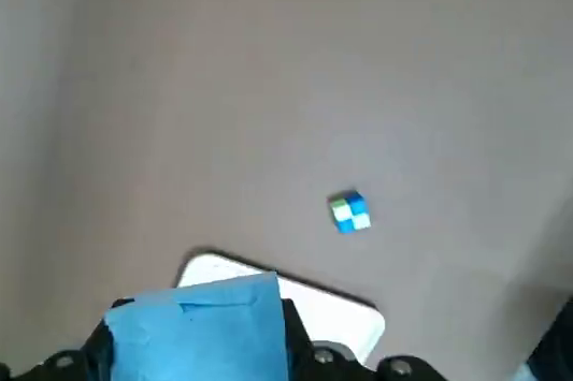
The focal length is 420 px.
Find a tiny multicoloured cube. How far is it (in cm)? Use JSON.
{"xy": [349, 211], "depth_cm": 53.9}
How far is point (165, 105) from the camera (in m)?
0.512
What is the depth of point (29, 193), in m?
0.550
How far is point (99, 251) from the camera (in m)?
0.578
